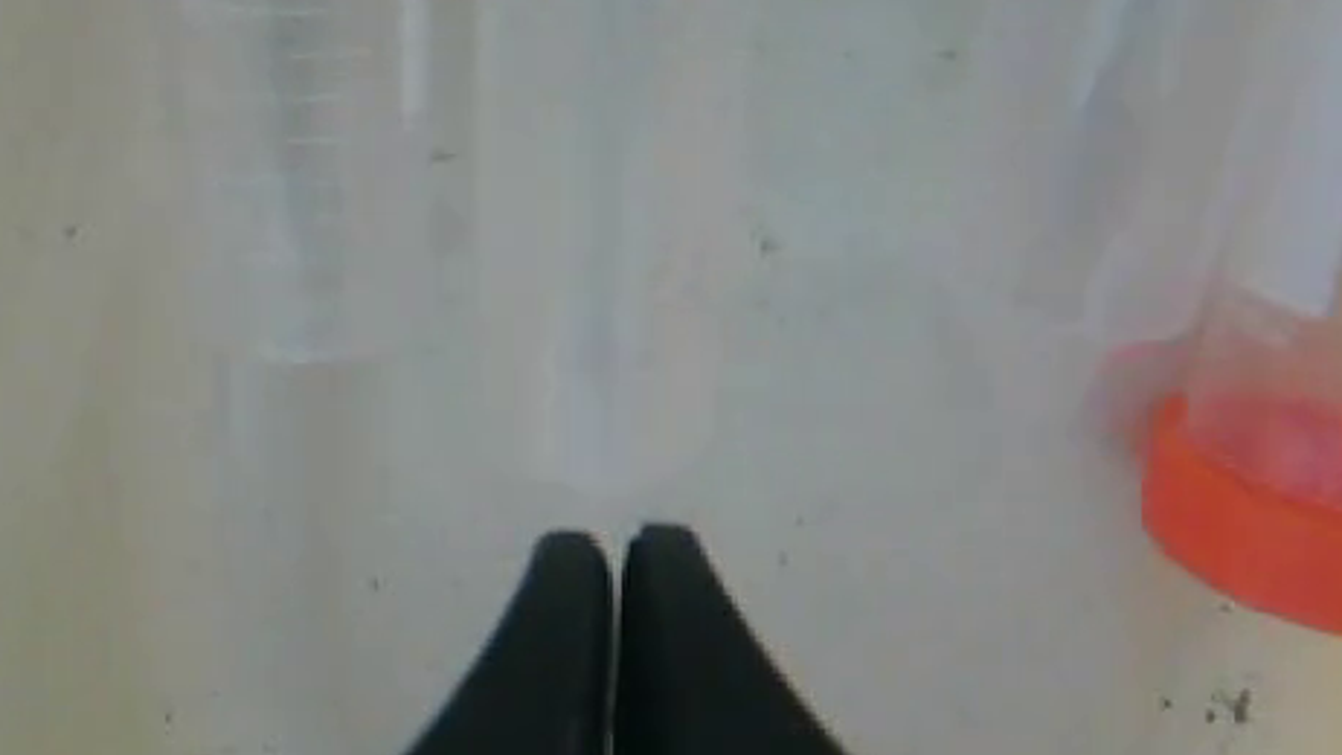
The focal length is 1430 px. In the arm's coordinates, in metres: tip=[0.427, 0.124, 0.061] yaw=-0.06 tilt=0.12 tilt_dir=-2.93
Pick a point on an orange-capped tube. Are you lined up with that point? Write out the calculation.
Orange-capped tube: at (1320, 506)
Where the gripper would land: (671, 336)
Gap right in the picture ≈ 0.070 m
Gap up in the picture ≈ -0.005 m
Picture right, in the arm's axes = (cos(yaw), sin(yaw)) = (cos(-0.06), sin(-0.06)) = (0.998, -0.060)
Picture up, in the arm's axes = (-sin(yaw), cos(yaw)) = (0.060, 0.998)
Move = gap right × picture right + gap up × picture up = 0.070 × (0.998, -0.060) + (-0.005) × (0.060, 0.998) = (0.070, -0.009) m
Target = tip + move = (0.427, 0.124) + (0.070, -0.009) = (0.497, 0.115) m
Length of the move = √(0.070² + (-0.009)²) = 0.071 m
Lined up (within 0.02 m)? 0.071 ≥ 0.02, so no
